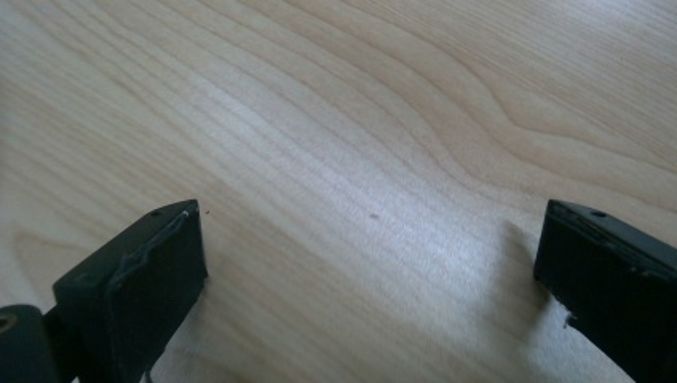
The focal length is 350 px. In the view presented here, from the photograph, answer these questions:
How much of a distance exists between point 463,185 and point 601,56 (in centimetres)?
7.4

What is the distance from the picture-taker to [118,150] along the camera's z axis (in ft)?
0.384

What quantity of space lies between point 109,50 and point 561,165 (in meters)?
0.166

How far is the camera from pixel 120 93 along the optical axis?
0.125 meters

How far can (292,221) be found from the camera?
10.8 cm

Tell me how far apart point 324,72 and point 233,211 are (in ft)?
0.193

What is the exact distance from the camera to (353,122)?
0.118 metres

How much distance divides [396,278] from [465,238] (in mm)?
24

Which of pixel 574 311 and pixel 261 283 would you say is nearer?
pixel 574 311

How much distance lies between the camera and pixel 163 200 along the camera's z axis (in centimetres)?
11.1

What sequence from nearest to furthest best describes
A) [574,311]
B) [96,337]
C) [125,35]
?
[96,337] < [574,311] < [125,35]

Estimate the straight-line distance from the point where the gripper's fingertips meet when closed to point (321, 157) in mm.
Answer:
23

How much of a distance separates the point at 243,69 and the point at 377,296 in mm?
92

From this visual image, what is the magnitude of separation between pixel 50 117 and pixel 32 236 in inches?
1.71

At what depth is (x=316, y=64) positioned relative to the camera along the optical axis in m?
0.126

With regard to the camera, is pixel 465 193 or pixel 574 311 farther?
pixel 465 193

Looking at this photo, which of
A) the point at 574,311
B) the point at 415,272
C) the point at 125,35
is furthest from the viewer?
the point at 125,35

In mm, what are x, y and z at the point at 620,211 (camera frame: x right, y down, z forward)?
(87, 6, 106)

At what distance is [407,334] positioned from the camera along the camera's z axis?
0.096 meters

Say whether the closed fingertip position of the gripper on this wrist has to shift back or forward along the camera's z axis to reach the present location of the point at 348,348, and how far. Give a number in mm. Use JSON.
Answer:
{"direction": "back", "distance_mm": 17}

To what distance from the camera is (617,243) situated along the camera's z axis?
2.59 inches

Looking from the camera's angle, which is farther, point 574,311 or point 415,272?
point 415,272

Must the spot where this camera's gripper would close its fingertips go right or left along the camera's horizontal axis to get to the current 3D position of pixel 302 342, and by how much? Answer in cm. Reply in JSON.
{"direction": "left", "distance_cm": 1.9}

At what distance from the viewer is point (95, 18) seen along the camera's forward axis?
13.6 centimetres

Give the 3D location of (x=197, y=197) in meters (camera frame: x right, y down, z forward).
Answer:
(-0.045, 0.002, 0.111)

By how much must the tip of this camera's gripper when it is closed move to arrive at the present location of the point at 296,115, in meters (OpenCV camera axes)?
(-0.023, -0.033, 0.007)

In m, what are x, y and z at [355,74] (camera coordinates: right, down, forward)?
(0.006, -0.042, 0.125)
